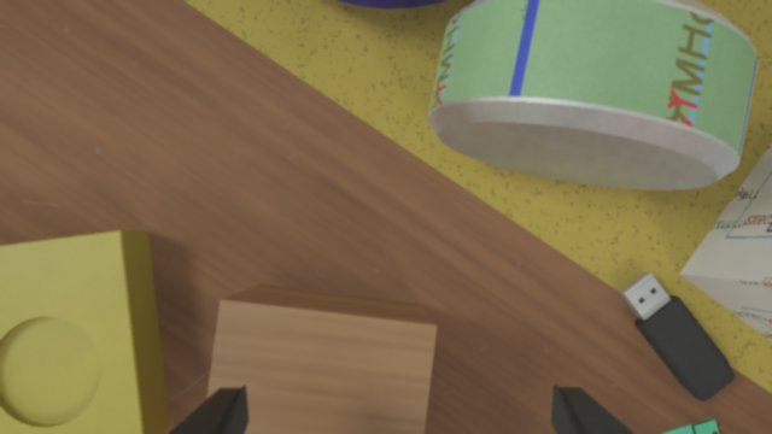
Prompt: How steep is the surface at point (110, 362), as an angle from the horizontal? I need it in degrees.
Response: approximately 0 deg

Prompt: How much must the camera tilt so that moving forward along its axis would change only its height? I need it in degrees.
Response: approximately 3 deg

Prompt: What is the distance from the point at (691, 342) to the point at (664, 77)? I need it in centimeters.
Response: approximately 11.3 cm

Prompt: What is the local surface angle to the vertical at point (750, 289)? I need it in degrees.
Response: approximately 0 deg

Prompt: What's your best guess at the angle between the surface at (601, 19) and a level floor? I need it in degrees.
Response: approximately 16 deg

